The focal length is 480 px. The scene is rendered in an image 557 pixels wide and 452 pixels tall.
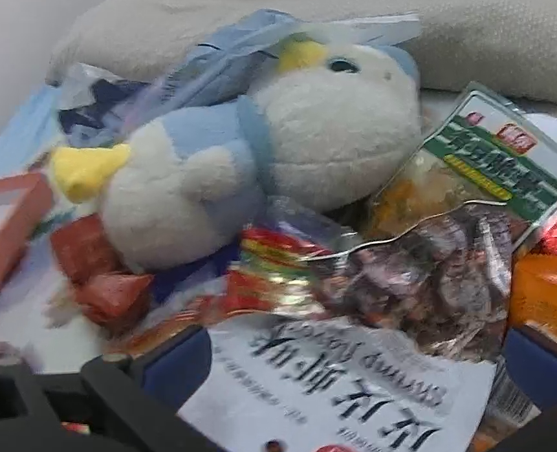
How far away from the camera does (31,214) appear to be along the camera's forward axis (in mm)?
415

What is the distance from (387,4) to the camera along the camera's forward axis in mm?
438

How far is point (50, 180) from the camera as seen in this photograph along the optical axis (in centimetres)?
48.6

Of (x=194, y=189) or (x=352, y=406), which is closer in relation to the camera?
(x=352, y=406)

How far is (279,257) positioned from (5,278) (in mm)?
278

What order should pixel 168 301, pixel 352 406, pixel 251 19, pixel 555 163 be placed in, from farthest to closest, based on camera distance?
pixel 251 19
pixel 168 301
pixel 555 163
pixel 352 406

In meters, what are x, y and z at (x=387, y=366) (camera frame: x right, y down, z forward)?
(0.043, 0.058, 0.186)

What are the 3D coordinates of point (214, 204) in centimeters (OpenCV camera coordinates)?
(-3.7, -1.3, 27.4)

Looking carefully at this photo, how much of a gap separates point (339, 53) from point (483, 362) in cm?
21.6

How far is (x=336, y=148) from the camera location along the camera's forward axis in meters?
0.275

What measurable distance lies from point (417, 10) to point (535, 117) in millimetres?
184

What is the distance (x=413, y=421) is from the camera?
0.542ft

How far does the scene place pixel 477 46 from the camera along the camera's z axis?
0.361 metres

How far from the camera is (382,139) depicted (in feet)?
0.912

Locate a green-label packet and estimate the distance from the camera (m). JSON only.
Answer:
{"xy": [493, 158], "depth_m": 0.252}

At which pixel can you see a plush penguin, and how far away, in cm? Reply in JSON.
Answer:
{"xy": [286, 138], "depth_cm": 28.0}

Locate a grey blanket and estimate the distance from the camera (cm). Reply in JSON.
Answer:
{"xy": [545, 30], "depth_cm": 33.4}

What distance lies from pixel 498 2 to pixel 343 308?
32.8cm

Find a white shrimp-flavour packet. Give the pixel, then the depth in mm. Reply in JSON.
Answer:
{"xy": [351, 390], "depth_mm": 177}

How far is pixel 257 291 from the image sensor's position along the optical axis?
0.809ft

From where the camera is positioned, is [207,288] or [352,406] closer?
[352,406]
